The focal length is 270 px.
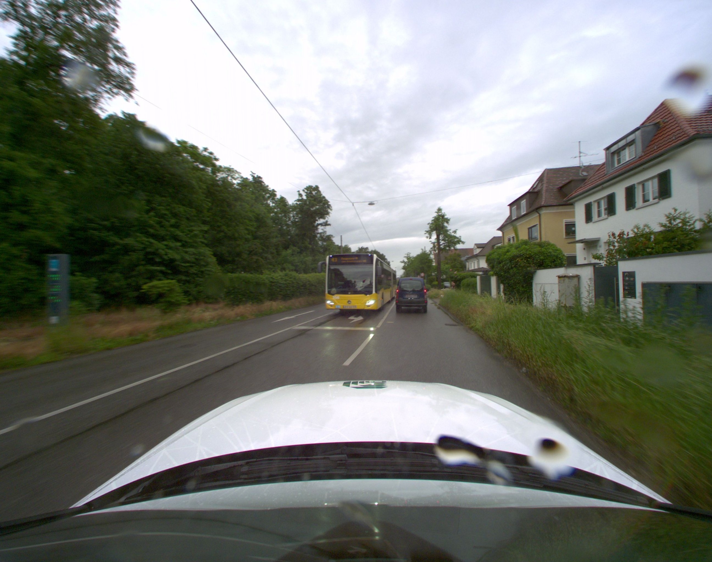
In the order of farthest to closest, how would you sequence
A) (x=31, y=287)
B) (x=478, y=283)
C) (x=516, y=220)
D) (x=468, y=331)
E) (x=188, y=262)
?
(x=516, y=220) → (x=478, y=283) → (x=188, y=262) → (x=31, y=287) → (x=468, y=331)

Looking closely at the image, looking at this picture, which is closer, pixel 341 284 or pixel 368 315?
pixel 368 315

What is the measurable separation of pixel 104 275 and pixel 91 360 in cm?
896

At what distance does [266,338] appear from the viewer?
23.7 ft

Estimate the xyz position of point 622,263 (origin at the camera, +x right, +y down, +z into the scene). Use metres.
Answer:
(7.30, -0.45, 7.44)

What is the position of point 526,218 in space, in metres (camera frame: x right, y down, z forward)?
(17.07, -6.28, 27.53)

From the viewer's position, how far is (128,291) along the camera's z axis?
13.2 metres

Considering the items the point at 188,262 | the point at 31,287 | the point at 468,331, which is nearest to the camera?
the point at 468,331

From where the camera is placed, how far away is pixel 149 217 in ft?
45.8

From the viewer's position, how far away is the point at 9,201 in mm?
8882

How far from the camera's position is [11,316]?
9257mm

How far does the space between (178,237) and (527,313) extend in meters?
17.8

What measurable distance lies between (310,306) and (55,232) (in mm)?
12007

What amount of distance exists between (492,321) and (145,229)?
58.7ft

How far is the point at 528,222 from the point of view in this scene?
2716 centimetres

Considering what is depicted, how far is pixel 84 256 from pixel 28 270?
5035 mm

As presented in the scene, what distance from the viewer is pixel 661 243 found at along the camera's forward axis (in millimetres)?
9442

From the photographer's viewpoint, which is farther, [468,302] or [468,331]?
[468,302]

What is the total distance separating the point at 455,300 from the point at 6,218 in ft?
55.1

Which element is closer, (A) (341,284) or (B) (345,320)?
(B) (345,320)

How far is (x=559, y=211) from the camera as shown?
23870 mm

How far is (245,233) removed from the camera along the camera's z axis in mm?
23403

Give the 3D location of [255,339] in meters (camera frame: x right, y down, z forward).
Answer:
(-2.86, 1.60, 7.22)
